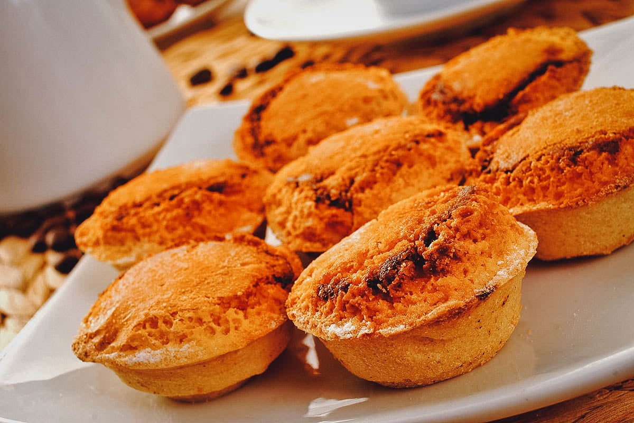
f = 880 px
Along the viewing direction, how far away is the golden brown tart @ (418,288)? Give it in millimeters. I'd estimate 241 millimeters.
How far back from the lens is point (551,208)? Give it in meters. Roughly 0.262 meters from the viewpoint.
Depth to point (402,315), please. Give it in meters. Approximately 0.241 meters.
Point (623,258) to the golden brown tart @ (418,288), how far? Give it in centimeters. I get 6.7 centimeters.
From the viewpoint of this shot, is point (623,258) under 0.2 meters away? No
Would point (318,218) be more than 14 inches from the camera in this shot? No
